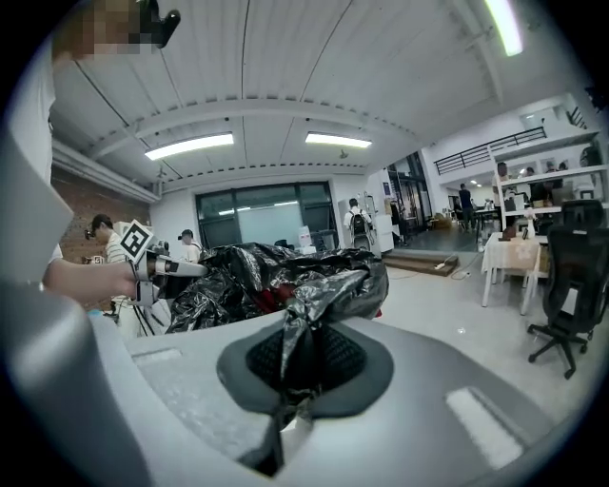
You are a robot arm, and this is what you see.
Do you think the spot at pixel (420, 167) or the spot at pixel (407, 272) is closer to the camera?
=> The spot at pixel (407, 272).
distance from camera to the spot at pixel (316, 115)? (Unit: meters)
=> 1.57 m.
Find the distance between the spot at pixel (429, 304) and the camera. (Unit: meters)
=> 1.45 m.
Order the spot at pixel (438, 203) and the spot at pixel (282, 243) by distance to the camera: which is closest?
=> The spot at pixel (282, 243).
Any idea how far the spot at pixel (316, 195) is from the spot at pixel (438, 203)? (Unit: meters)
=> 4.30 m.
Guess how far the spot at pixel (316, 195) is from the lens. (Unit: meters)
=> 3.98 m.
